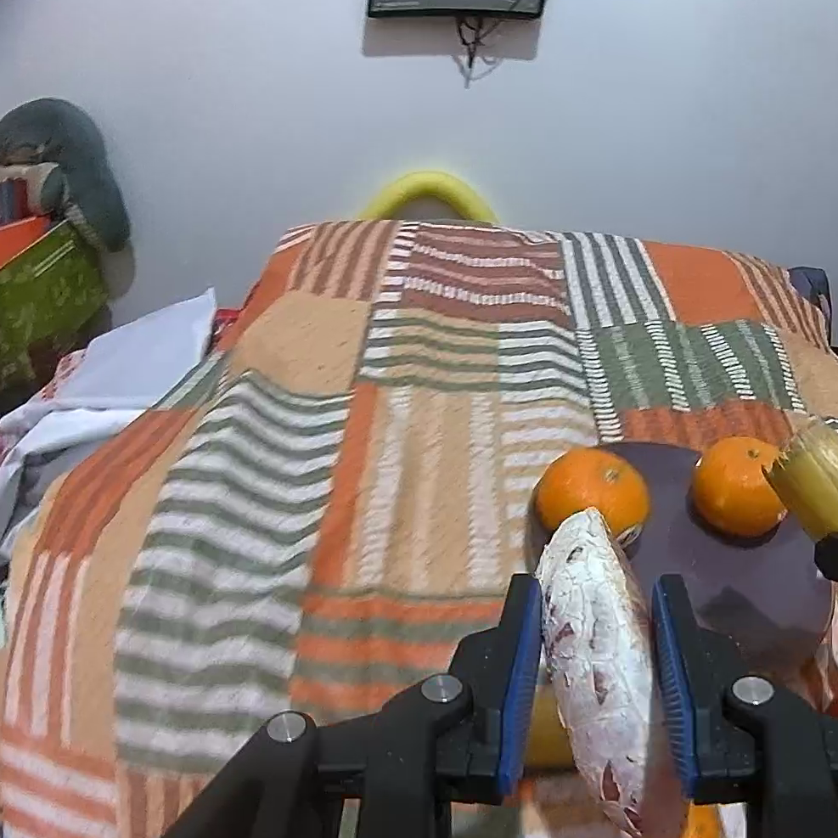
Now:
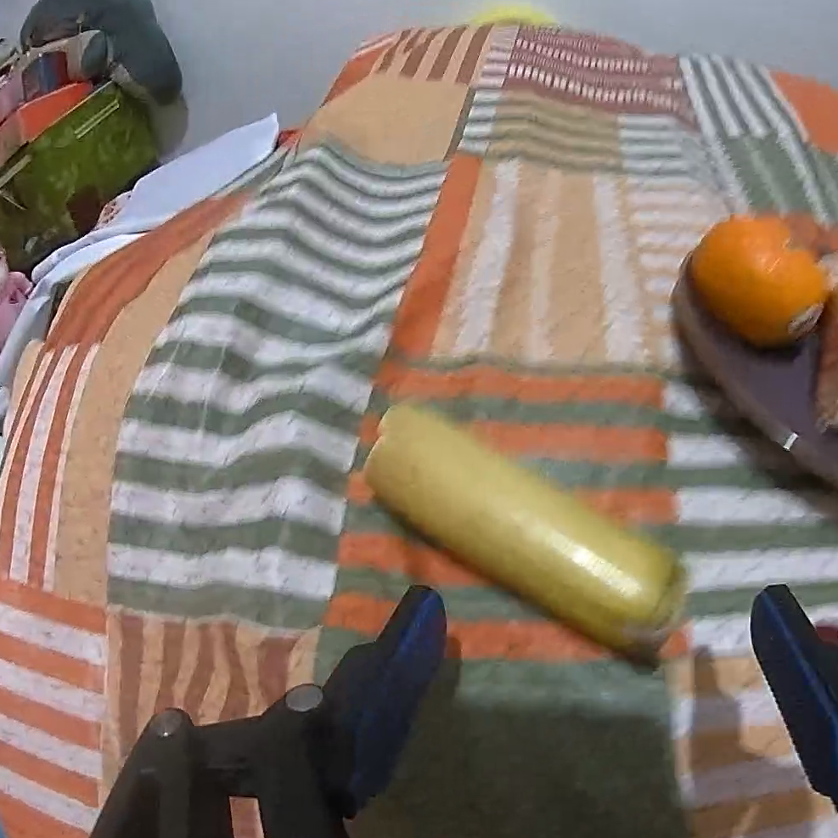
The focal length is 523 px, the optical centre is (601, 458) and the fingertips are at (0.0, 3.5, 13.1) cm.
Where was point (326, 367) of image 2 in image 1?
[265, 599]
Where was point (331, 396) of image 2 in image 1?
[271, 623]
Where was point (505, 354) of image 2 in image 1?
[394, 585]
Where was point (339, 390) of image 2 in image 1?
[276, 618]
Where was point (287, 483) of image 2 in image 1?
[247, 687]
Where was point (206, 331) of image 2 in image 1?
[173, 562]
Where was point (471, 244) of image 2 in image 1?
[369, 483]
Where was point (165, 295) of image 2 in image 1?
[135, 521]
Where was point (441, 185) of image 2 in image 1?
[346, 417]
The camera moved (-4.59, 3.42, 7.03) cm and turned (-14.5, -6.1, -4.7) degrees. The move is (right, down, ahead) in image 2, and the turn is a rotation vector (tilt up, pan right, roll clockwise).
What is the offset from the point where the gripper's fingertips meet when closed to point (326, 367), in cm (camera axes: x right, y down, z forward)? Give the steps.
Same point in image 1: (265, 599)
Lens distortion: too large to triangulate
Estimated depth: about 17.8 cm
Right of the camera: about -10.5 cm
Down from the camera: about -3.5 cm
Offset = (right, down, depth) - fingertips = (-10.5, -3.5, 17.8) - (0.0, 3.5, 13.1) = (-10.5, -7.0, 4.7) cm
Between the fingers? no
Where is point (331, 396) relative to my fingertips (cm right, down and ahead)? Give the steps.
Same point in image 1: (271, 623)
Lens distortion: too large to triangulate
Estimated depth: about 17.3 cm
Right of the camera: about -9.9 cm
Down from the camera: about -2.3 cm
Offset = (right, down, depth) - fingertips = (-9.9, -2.3, 17.3) - (0.0, 3.5, 13.1) = (-9.9, -5.8, 4.2) cm
Between the fingers? no
